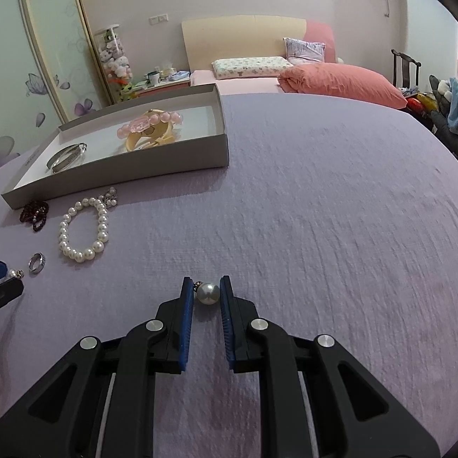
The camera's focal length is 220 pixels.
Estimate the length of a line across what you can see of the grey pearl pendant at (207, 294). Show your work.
True size ~ 1.4 cm
Opposite edges: (207, 282), (207, 305)
Apparent size = 305 - 282 = 23 px
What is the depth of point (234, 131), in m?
0.25
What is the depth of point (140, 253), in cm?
15.6
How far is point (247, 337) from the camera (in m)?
0.07
